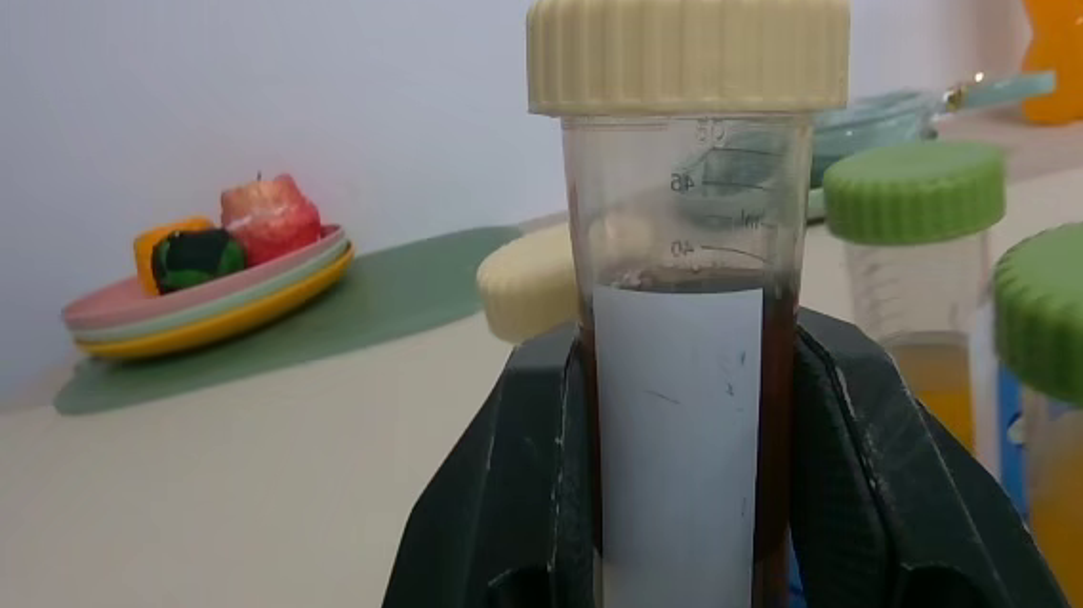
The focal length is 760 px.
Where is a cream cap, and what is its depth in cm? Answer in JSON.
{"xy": [672, 44], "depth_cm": 6.4}
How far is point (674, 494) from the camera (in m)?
0.076
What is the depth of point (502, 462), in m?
0.067
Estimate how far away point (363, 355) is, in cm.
42.8
